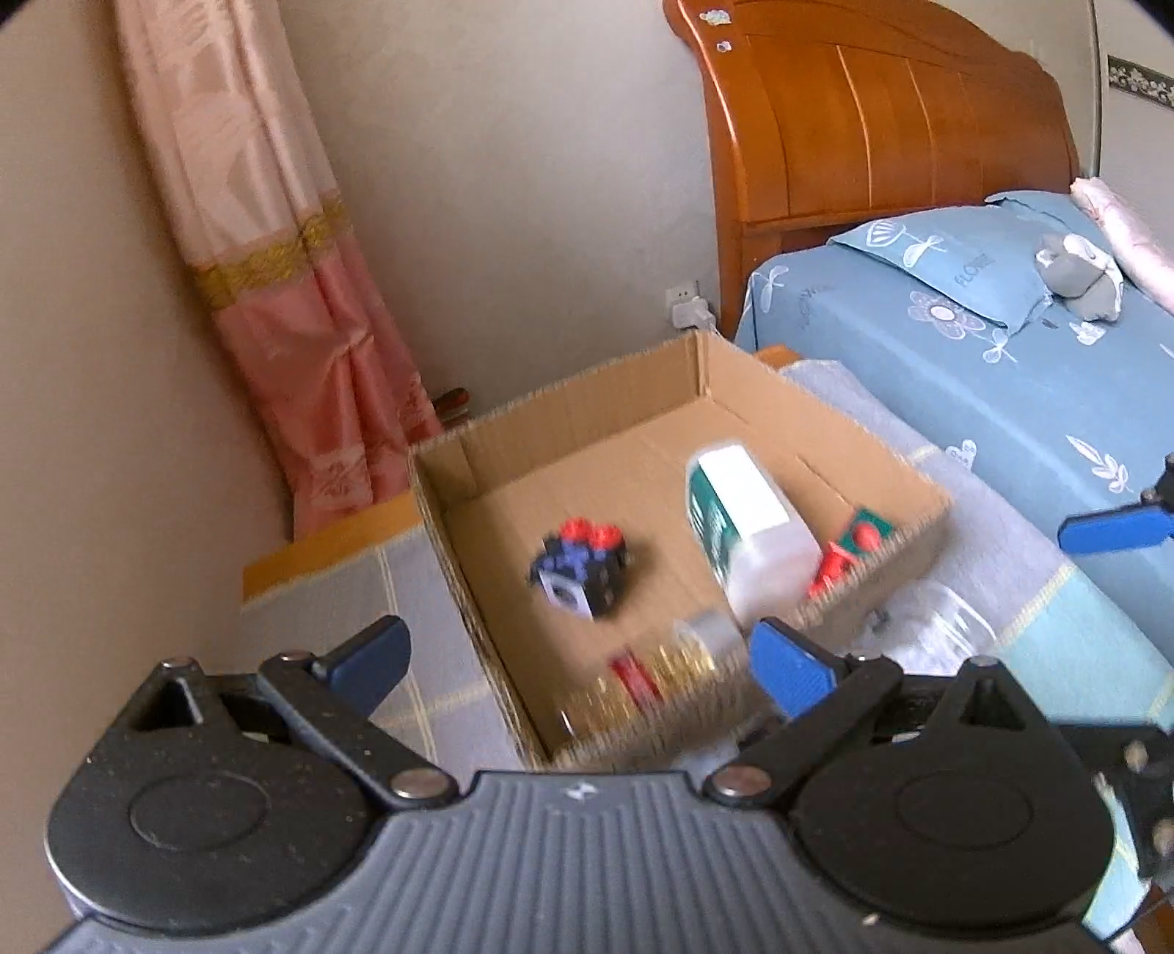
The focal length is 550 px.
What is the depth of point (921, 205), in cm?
100.2
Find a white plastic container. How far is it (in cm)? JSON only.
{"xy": [748, 525], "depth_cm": 25.5}
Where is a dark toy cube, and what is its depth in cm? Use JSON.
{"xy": [583, 568], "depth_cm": 29.4}
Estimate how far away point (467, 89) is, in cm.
75.5
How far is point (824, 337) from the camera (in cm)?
83.0
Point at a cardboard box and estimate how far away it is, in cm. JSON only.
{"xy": [588, 411], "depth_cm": 41.1}
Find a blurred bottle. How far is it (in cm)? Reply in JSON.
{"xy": [660, 672], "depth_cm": 23.2}
